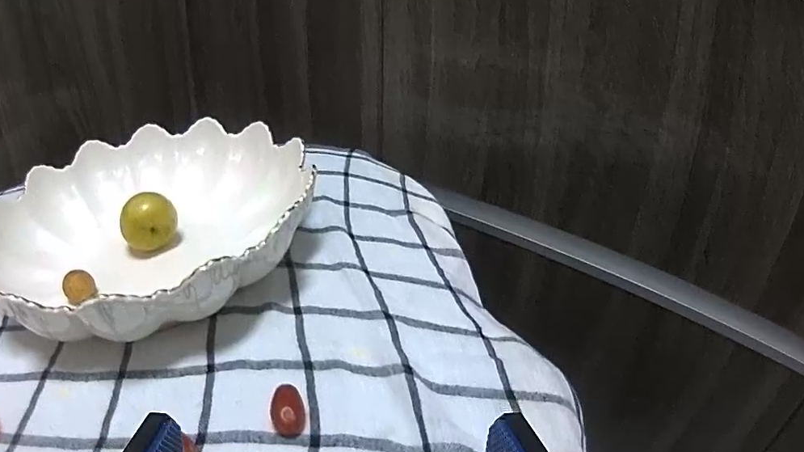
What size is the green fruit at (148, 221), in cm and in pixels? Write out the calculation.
True span ~ 4.8 cm
Opposite edges: (148, 192), (148, 252)
Span in pixels = 252 - 192 = 60 px
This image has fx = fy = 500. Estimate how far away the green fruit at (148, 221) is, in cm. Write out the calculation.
Distance from the camera = focal length * true span / span in pixels = 500 * 4.8 / 60 = 40.0 cm
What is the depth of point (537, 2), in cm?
38.6
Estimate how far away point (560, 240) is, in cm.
50.3
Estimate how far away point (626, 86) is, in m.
0.37
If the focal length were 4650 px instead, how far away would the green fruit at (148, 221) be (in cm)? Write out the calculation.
Distance from the camera = focal length * true span / span in pixels = 4650 * 4.8 / 60 = 372.0 cm
